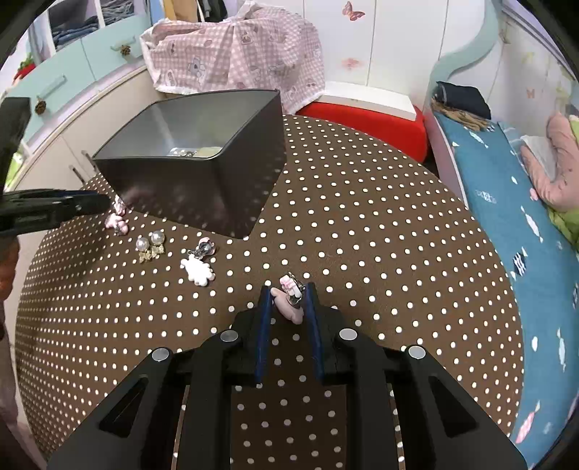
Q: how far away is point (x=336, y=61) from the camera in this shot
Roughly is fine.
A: 1.01 metres
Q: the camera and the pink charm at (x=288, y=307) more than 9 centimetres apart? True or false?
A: True
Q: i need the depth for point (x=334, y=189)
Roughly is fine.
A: 0.17 metres
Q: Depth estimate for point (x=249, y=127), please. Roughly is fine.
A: 0.12 metres
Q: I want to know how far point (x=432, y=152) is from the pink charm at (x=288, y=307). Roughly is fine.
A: 1.40 metres
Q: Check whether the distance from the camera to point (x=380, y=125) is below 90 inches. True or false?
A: True
